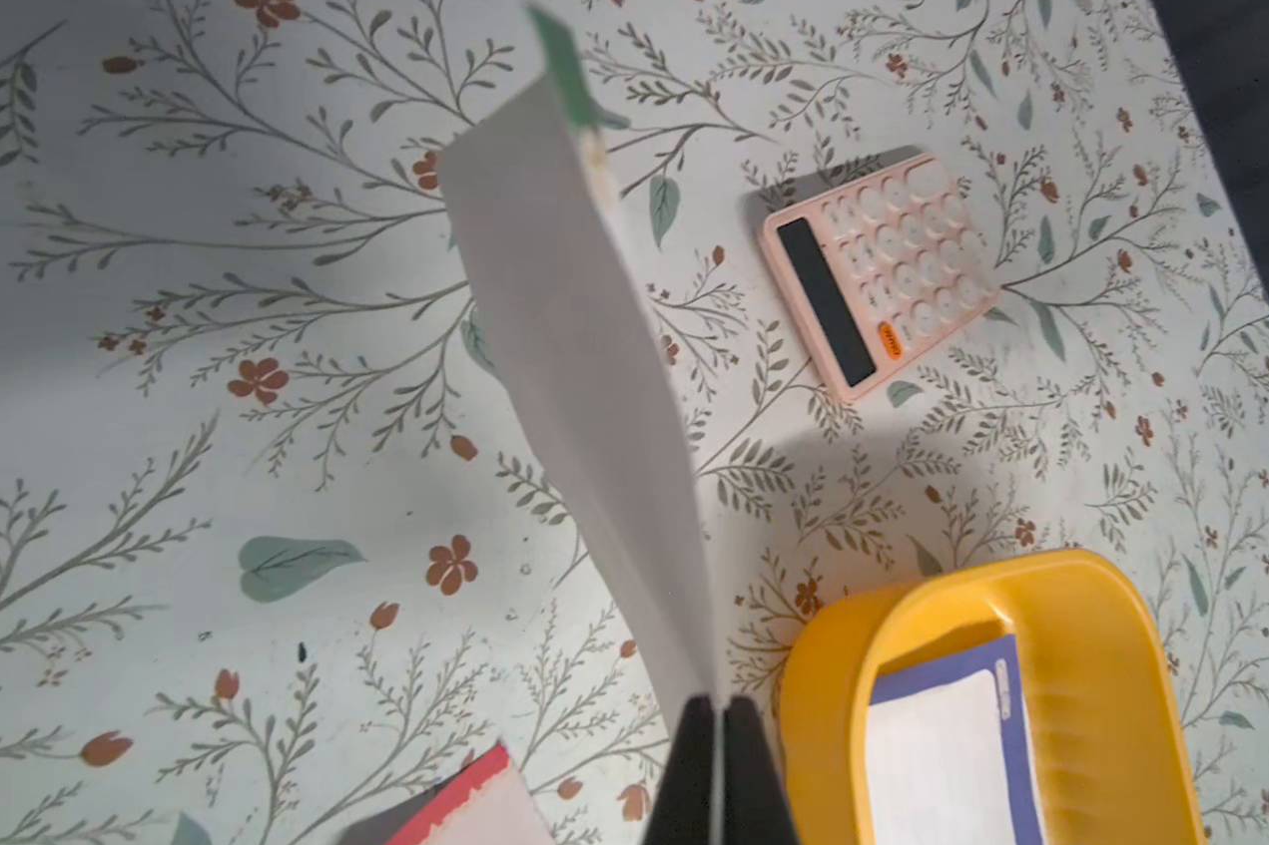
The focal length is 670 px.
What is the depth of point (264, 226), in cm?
21.8
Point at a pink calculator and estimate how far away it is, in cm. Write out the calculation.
Pixel: (880, 265)
Endpoints: (843, 186), (923, 353)
Apparent span = √((923 − 843)² + (353 − 186)²) = 185 px
Actual span ≈ 8.4 cm
Depth = focal length × actual span ÷ apparent span = 670 × 8.4 ÷ 185 = 30.4 cm
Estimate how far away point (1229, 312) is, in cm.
48.8
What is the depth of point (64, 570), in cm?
17.9
